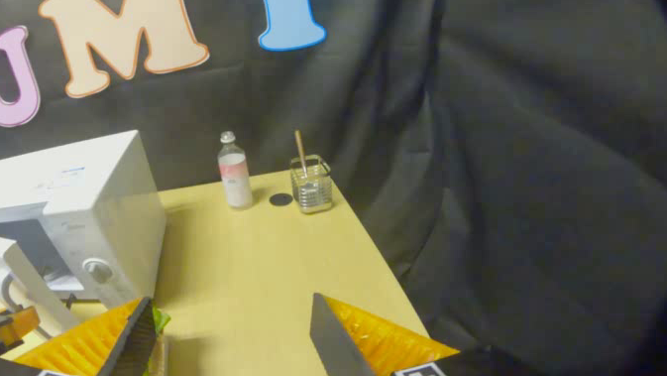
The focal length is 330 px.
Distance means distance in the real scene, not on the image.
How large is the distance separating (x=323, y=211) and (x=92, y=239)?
47.1 centimetres

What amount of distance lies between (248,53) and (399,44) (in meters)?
0.397

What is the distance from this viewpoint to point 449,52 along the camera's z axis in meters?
0.762

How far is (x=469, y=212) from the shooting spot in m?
0.939

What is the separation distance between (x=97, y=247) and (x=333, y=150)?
64.4 centimetres

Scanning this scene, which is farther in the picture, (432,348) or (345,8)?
(345,8)

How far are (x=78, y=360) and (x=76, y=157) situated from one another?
1.662ft

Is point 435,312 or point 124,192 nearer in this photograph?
point 124,192

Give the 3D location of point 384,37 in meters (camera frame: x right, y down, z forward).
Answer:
(0.156, -0.417, 0.721)

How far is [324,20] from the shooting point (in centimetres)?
64.7

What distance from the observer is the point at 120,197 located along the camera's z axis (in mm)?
381

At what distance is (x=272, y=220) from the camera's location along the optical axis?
2.173ft

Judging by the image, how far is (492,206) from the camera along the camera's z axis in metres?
0.842

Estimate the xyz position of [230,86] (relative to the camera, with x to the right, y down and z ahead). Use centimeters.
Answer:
(-22.5, -26.4, 66.7)

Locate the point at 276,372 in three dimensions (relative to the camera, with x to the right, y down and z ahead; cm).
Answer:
(-5.3, 27.9, 35.6)

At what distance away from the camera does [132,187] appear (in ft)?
1.448

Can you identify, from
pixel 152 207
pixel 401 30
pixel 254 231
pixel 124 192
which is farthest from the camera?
pixel 401 30

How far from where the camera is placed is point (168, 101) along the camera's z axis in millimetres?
634

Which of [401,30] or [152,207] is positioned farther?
[401,30]

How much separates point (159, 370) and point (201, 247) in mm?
346

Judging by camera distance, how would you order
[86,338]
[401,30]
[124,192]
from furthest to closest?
[401,30]
[124,192]
[86,338]

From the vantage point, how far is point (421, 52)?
772 millimetres

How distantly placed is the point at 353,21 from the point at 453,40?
0.289 meters
